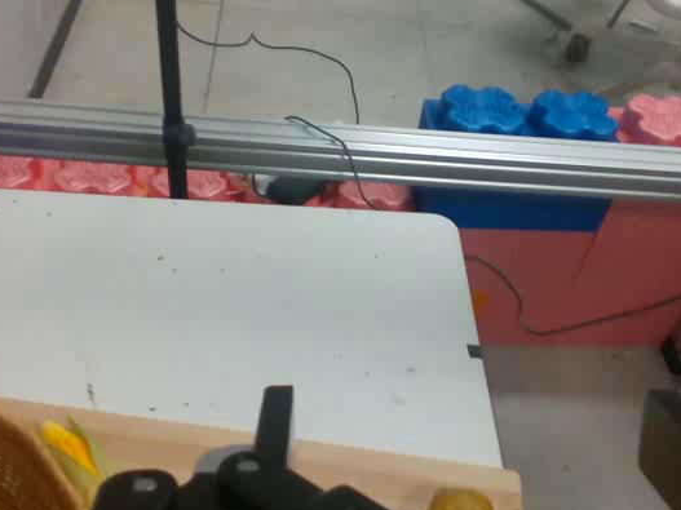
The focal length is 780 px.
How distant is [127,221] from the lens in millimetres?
834

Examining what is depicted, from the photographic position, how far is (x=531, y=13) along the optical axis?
2.844 m

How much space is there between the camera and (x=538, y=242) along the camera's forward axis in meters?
1.383

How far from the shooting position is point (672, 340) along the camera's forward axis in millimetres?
1591

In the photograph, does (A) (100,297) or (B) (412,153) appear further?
(B) (412,153)

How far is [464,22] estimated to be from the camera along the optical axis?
9.094ft

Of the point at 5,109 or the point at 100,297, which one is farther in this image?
the point at 5,109

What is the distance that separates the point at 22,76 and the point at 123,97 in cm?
30.1

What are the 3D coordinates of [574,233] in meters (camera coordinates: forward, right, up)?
(1.370, 0.407, 0.038)

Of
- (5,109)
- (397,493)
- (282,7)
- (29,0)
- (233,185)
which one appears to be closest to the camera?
(397,493)

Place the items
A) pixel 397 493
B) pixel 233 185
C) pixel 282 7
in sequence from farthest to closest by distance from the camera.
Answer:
pixel 282 7, pixel 233 185, pixel 397 493

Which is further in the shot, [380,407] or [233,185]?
[233,185]

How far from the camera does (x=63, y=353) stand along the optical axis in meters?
0.711

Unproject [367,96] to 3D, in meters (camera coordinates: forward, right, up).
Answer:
(2.411, 0.083, 0.489)

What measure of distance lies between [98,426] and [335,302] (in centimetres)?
25.3

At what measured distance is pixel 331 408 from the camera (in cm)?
69.5

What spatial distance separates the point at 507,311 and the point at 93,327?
3.177 ft

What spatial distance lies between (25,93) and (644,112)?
154.7cm

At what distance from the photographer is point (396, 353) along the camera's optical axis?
74.4 centimetres

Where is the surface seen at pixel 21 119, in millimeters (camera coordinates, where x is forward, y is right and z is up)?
(935, -379, 161)

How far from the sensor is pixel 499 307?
4.969 ft

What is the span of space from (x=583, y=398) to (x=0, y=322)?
1137mm

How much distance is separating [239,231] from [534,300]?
0.829m
